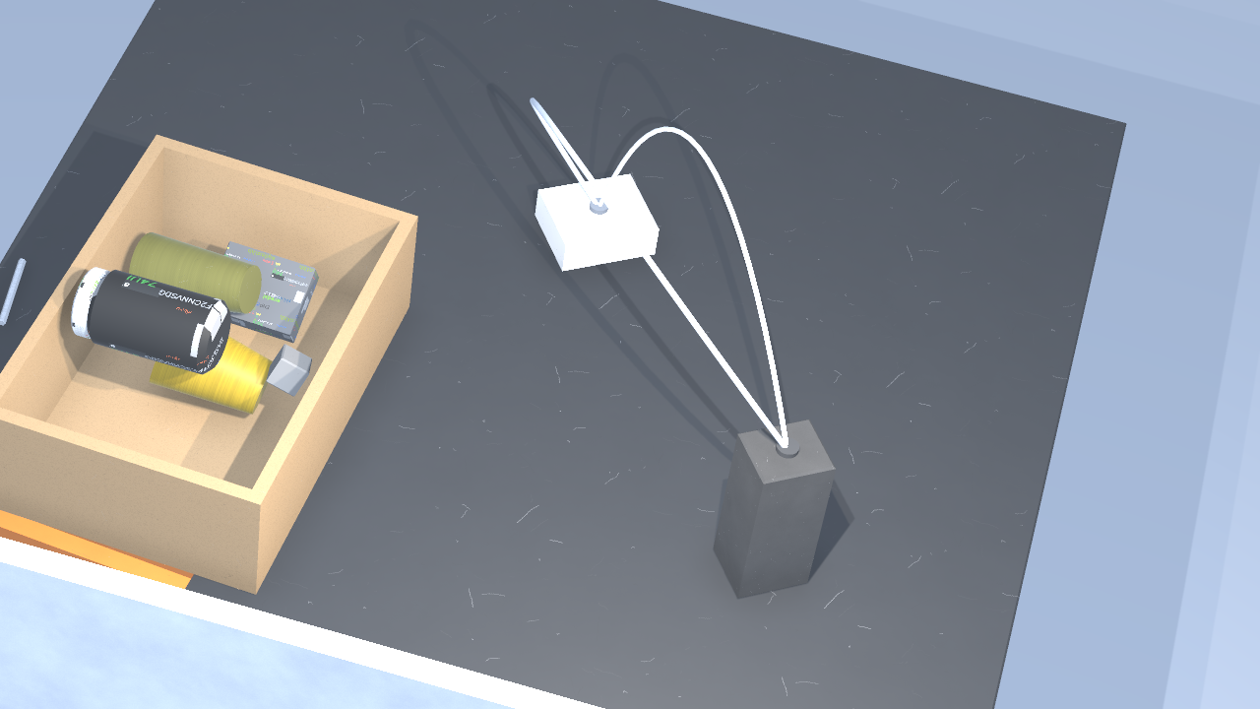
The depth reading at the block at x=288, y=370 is 2.8m.
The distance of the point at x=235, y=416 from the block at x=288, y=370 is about 0.1m.
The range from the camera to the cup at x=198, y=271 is 2.9m.
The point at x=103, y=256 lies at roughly 2.8m from the camera.
